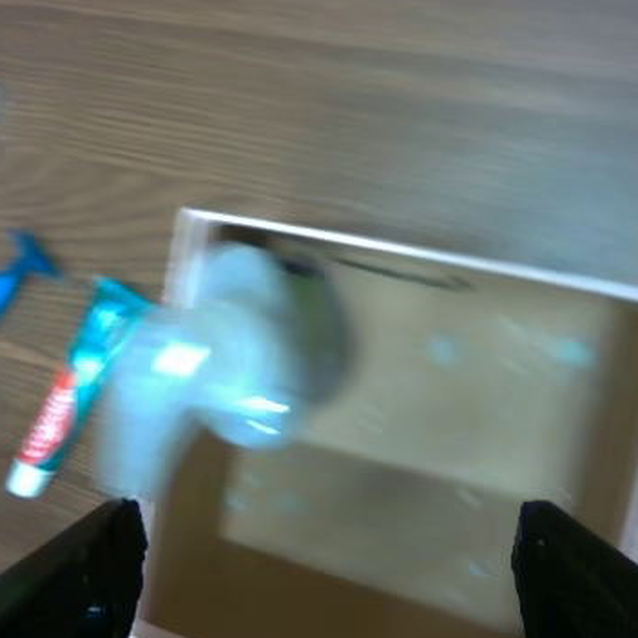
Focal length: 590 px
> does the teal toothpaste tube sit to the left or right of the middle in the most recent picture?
Left
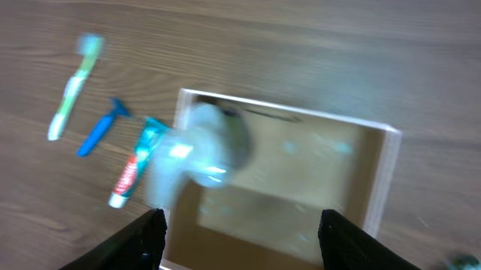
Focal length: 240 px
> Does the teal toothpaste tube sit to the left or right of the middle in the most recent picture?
Left
